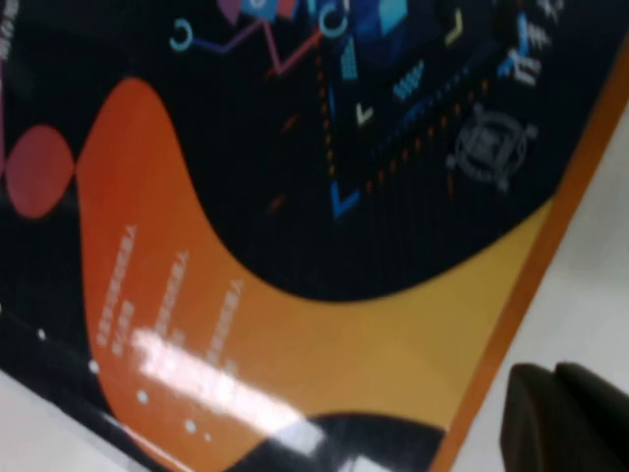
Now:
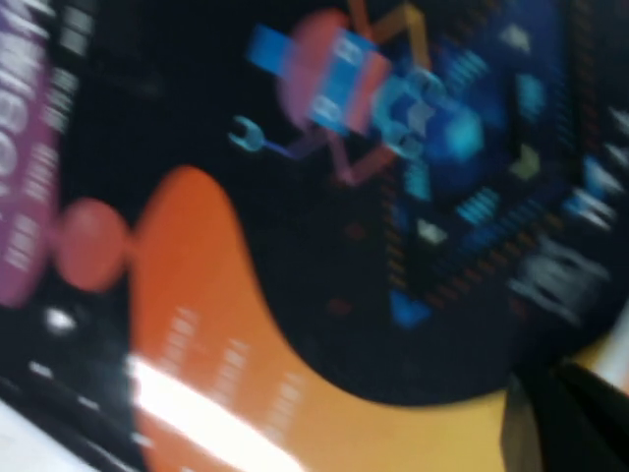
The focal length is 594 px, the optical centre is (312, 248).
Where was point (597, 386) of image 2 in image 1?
on the gripper
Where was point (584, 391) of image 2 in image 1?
on the gripper
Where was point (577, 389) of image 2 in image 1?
on the gripper
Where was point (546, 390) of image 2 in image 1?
on the gripper
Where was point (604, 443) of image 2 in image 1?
on the gripper
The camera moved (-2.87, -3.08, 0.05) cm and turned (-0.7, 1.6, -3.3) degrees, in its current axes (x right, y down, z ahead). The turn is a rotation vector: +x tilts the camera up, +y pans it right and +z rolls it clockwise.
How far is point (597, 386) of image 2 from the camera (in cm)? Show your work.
Match in image 1: it moves with the camera, so can't triangulate
Depth by eye ≈ 10.3 cm
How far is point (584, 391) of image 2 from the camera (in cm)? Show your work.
Match in image 1: it moves with the camera, so can't triangulate
Depth by eye ≈ 10.1 cm
